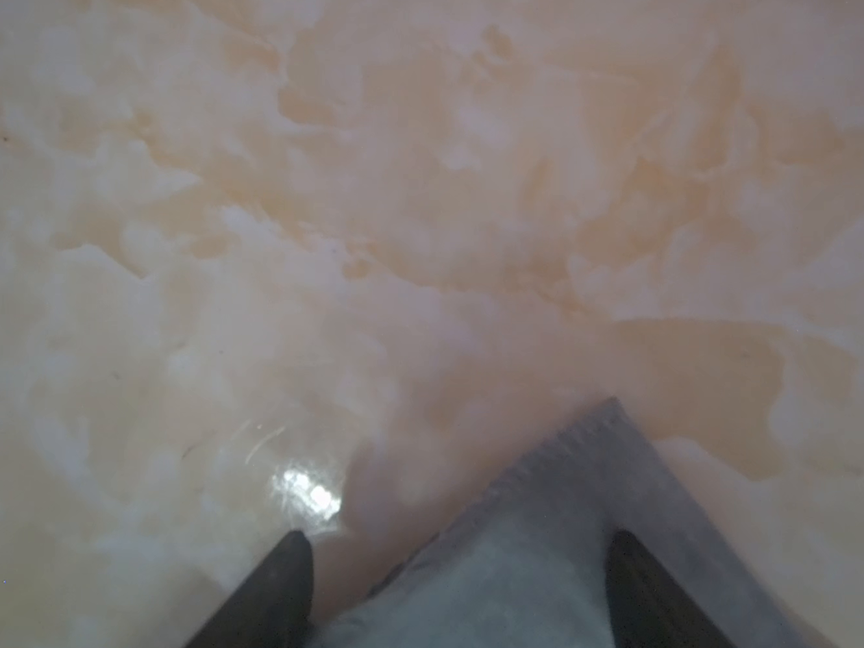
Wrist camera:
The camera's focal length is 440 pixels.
[request] Estimate the sideways and vertical offset of the grey cloth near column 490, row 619 from the gripper's line of sight.
[reply] Shift it 0.9 cm to the right and 1.6 cm down.
